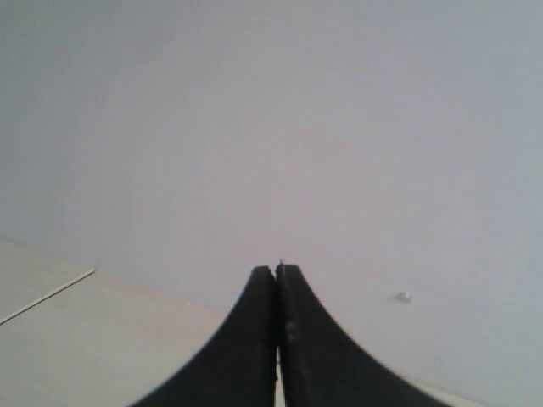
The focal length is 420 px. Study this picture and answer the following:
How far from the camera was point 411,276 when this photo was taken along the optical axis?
0.64m

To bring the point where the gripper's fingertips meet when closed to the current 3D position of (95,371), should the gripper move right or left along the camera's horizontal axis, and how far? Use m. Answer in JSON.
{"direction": "left", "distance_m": 0.203}

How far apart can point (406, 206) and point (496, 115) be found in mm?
169

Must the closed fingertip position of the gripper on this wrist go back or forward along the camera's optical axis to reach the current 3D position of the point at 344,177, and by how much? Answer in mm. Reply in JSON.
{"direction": "forward", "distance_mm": 499}

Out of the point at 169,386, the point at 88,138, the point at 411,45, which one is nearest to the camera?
the point at 169,386

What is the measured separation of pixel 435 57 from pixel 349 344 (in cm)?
56.2

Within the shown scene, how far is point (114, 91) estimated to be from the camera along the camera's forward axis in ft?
2.13

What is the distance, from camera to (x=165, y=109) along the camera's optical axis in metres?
0.64

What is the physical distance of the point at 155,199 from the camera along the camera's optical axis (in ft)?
2.22

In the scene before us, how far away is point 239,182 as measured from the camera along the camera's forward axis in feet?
2.12

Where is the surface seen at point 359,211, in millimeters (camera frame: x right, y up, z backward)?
(134, -40, -626)

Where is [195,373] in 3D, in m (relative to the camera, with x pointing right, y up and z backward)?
(-0.012, -0.031, -0.068)

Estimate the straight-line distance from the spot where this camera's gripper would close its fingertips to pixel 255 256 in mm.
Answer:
557

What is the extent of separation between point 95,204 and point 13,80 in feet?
0.77

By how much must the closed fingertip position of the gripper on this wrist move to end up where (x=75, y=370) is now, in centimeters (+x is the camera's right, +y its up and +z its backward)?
(-22.3, -17.9, -36.0)

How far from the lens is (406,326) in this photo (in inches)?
25.79

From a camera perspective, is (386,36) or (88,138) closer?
(386,36)

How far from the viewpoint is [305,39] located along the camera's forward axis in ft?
1.92

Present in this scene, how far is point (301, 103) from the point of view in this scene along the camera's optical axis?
23.84 inches

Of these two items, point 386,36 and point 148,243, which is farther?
point 148,243

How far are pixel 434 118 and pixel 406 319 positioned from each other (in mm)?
310

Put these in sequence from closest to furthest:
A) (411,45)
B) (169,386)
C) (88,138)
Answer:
(169,386)
(411,45)
(88,138)

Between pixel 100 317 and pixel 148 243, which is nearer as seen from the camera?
pixel 100 317

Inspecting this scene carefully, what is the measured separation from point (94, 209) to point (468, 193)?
22.94 inches

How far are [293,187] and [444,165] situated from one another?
0.712 ft

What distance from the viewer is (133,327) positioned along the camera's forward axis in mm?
595

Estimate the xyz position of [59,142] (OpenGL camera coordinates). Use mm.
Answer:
(-340, 68, -682)
